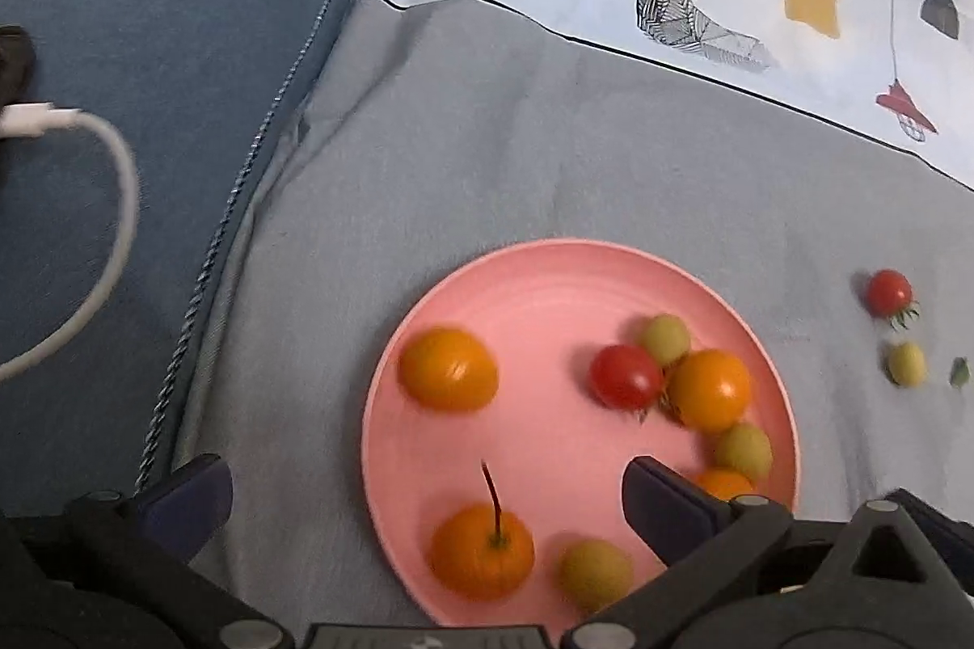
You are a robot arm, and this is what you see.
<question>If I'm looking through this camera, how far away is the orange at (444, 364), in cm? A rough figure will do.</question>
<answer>24 centimetres.</answer>
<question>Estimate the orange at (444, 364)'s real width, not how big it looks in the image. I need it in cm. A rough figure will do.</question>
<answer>4 centimetres.</answer>
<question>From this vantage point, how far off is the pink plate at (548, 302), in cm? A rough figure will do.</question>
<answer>28 centimetres.</answer>
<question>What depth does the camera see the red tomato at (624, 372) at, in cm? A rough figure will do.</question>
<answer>25 centimetres.</answer>
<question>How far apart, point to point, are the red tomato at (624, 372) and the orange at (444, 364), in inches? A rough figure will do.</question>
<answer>3 inches.</answer>
